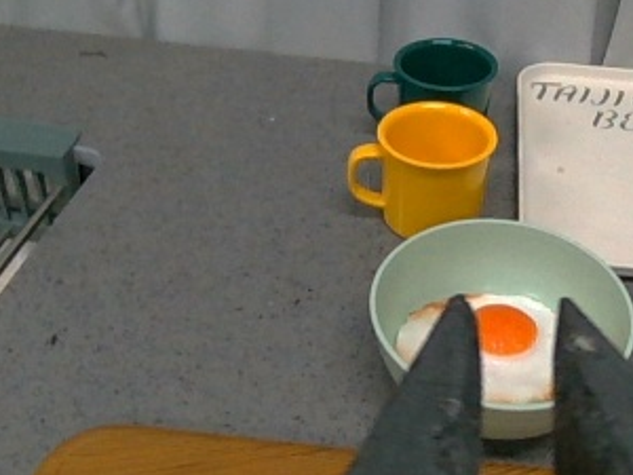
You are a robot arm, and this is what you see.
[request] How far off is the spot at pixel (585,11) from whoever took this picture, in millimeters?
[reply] roughly 676 mm
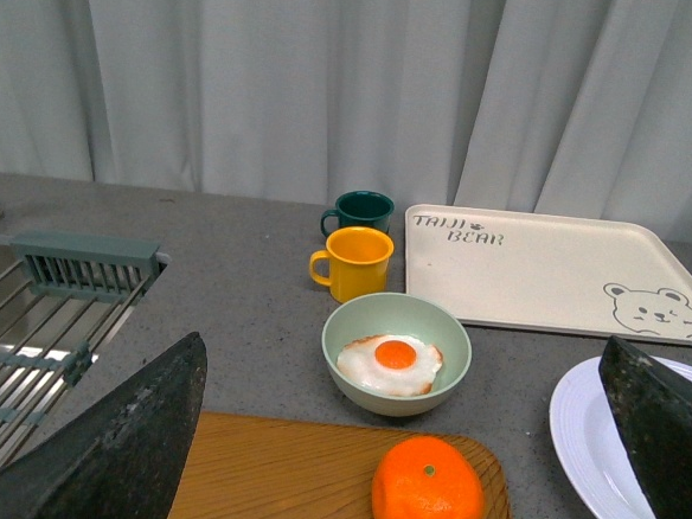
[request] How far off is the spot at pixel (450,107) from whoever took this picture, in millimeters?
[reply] roughly 652 mm
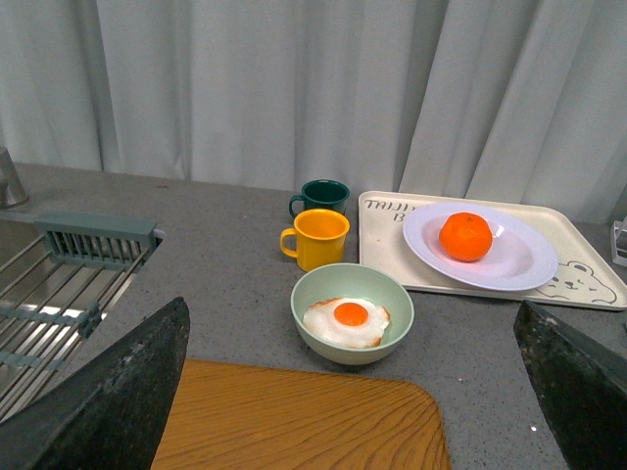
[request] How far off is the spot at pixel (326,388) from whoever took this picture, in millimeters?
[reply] roughly 390 mm
